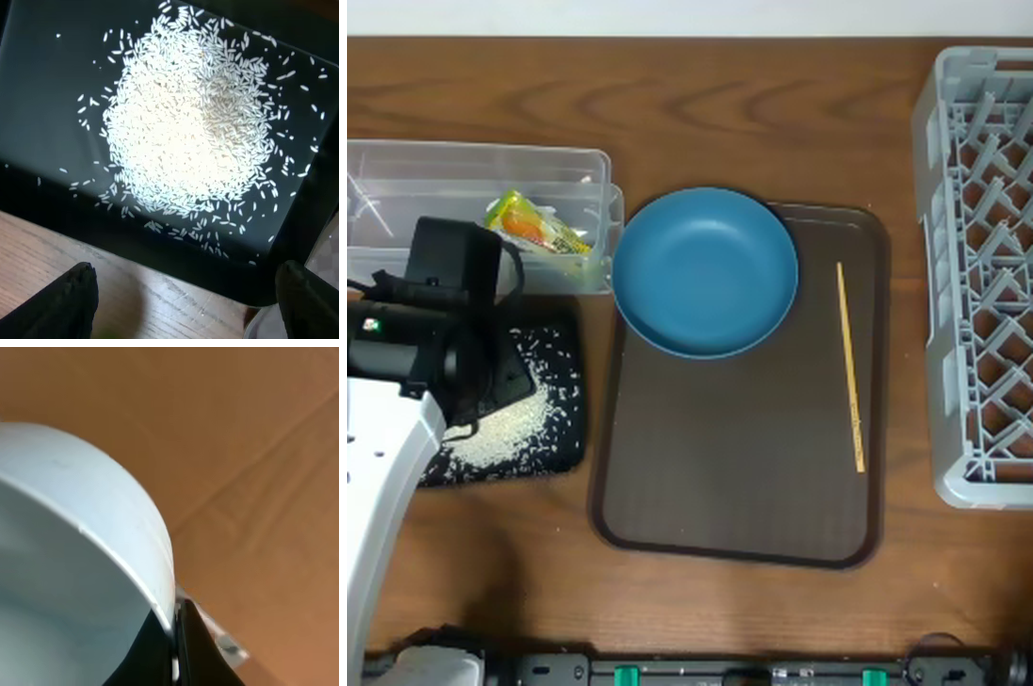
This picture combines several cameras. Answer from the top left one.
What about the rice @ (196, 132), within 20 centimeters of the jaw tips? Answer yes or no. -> yes
